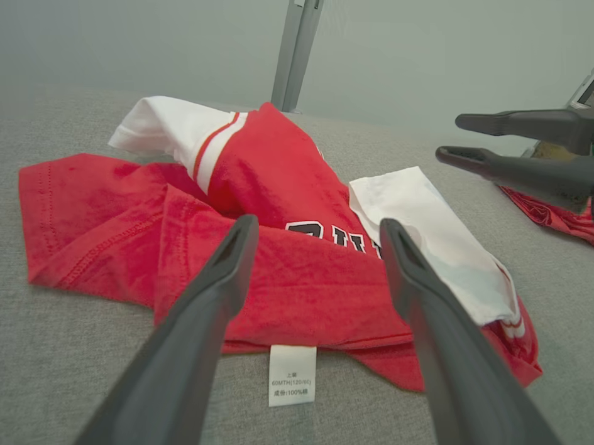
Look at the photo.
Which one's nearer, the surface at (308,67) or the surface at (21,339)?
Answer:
The surface at (21,339).
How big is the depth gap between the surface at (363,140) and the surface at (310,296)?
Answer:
227 mm.
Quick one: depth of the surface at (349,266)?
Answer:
180 mm.
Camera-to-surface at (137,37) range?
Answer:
492 mm.
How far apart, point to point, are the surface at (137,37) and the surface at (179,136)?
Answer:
439 mm.
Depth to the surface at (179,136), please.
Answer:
187 mm.
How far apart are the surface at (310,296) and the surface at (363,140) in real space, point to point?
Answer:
283 mm.
